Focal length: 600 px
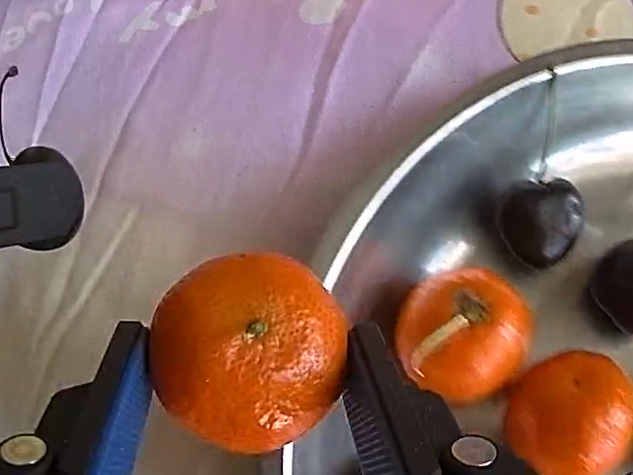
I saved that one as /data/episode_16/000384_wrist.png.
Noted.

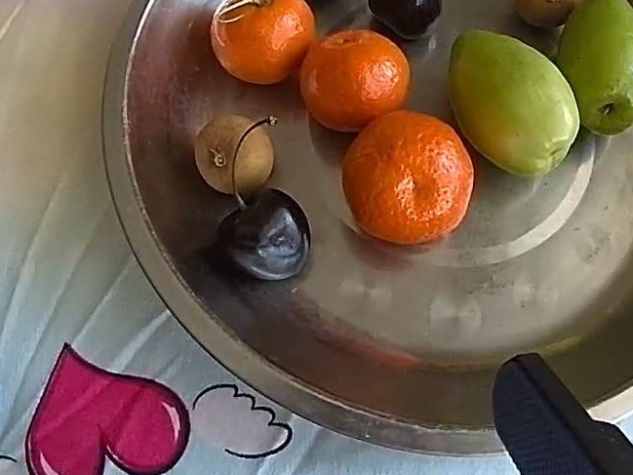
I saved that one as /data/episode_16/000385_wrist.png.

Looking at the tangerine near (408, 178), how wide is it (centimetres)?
4.0

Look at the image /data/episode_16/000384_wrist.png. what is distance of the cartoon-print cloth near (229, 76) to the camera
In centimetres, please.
23.4

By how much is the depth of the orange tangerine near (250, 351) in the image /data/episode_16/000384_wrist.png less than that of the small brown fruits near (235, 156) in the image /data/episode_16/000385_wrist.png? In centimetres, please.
8.8

